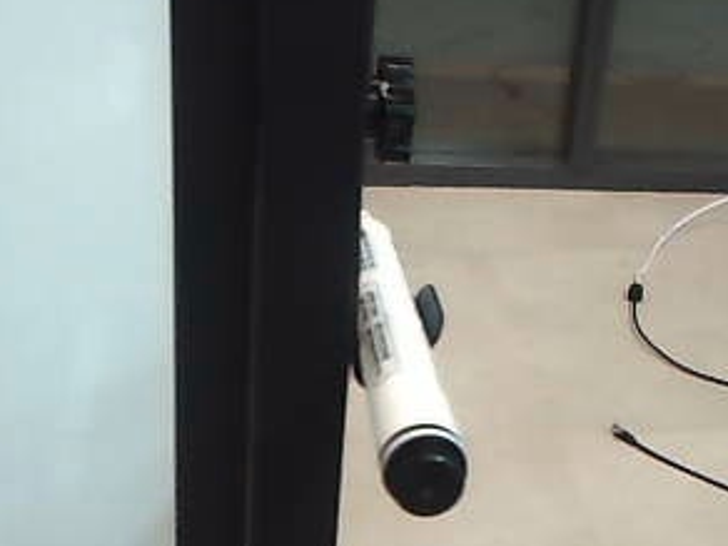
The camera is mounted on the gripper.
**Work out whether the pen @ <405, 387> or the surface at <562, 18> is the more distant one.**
surface at <562, 18>

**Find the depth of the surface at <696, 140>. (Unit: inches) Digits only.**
94.9

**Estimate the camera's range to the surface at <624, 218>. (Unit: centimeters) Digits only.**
236.7

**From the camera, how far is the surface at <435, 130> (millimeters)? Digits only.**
2339

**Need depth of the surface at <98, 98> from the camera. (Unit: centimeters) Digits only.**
22.1

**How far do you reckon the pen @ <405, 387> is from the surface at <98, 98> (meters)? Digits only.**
0.080

